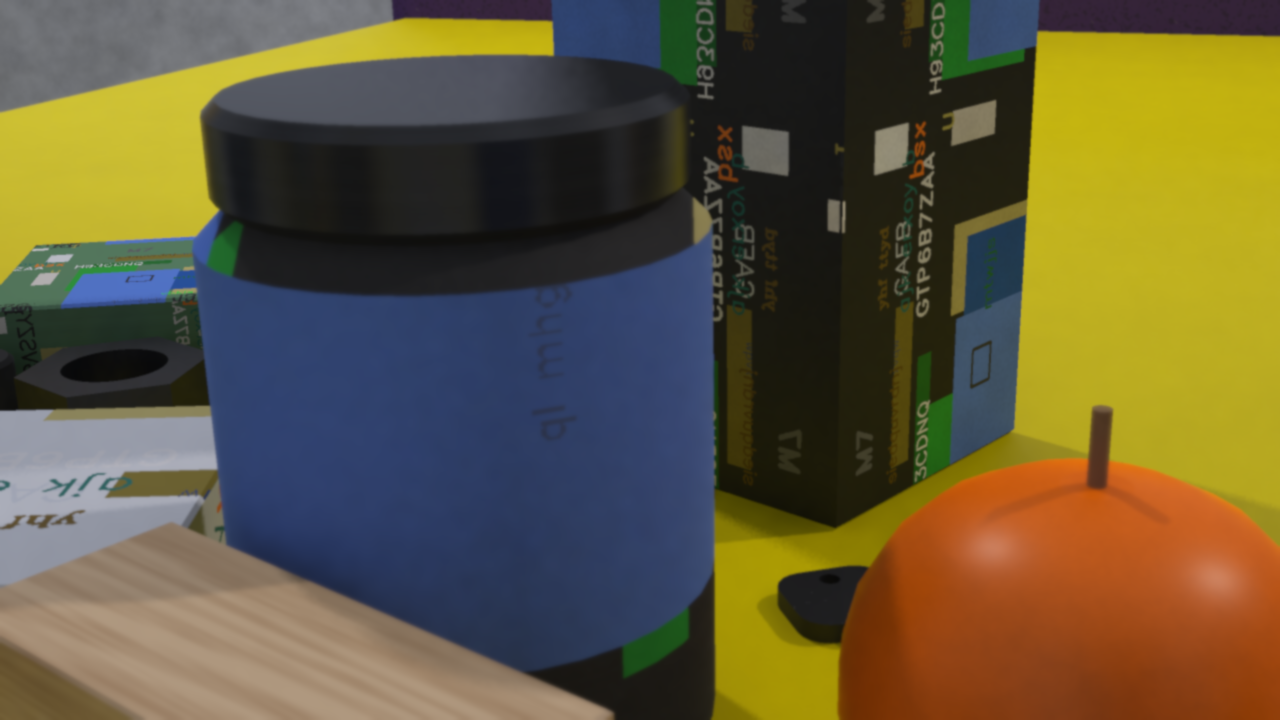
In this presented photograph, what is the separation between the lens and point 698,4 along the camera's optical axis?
1.016 ft

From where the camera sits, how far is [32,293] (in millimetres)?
398

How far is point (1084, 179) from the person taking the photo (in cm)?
63.1

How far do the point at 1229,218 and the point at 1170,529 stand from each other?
0.41m

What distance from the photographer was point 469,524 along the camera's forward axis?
0.20 metres

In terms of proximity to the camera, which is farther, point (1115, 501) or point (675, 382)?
point (675, 382)

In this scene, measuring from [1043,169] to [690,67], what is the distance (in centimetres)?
37.1

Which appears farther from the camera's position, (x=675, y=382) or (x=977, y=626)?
(x=675, y=382)

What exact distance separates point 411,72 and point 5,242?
39.1 centimetres

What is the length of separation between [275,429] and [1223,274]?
37.4cm

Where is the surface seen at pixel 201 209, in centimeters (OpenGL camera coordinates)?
(-17.2, 5.9, -61.3)

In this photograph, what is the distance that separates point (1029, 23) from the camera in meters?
0.34

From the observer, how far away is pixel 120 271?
1.368 ft

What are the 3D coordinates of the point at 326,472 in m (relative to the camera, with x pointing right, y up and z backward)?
(-0.040, -0.014, -0.201)

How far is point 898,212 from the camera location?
0.31 m

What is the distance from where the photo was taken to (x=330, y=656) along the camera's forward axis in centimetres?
17.8
